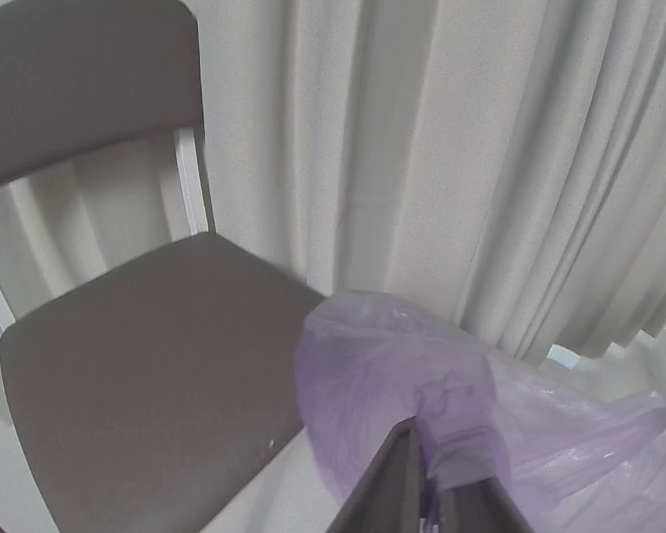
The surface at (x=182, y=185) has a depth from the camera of 548 mm.
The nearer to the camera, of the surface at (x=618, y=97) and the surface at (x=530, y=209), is the surface at (x=618, y=97).
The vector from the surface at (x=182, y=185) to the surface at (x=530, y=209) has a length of 575 mm.
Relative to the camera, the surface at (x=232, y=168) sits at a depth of 482 mm.
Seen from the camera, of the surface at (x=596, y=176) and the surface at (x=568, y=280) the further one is the surface at (x=568, y=280).
